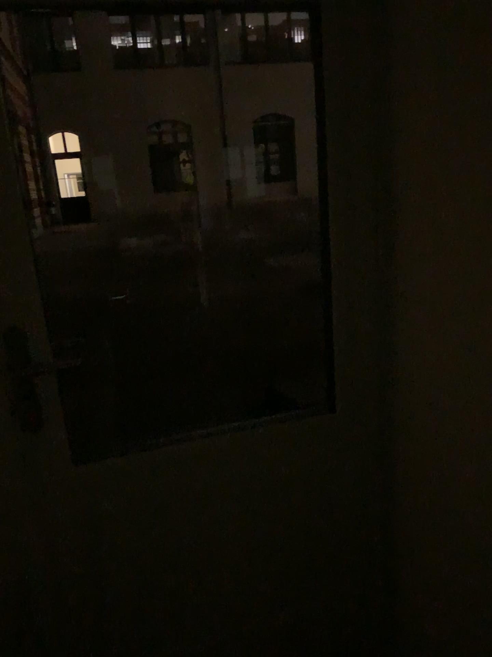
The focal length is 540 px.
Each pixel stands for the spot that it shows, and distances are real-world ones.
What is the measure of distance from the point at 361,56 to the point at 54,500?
3.76 ft

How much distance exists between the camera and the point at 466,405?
107 centimetres

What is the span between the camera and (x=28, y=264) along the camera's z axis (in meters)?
1.05

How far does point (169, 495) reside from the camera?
4.17ft

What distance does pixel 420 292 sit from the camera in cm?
118

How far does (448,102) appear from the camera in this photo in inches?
39.6

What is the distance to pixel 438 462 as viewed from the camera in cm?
122

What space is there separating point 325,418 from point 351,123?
26.6 inches

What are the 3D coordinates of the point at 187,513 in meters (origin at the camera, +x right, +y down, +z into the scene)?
(-0.14, 0.46, 1.29)

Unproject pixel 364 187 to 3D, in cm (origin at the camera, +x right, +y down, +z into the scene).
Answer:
(26, -29, 117)

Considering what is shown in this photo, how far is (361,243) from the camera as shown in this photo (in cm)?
119

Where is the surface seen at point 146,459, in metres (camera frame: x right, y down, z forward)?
(-0.22, 0.31, 1.22)

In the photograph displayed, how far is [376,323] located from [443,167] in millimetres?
402

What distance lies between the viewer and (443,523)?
123 cm

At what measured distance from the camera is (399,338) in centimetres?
131

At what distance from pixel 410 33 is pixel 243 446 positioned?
3.13 feet
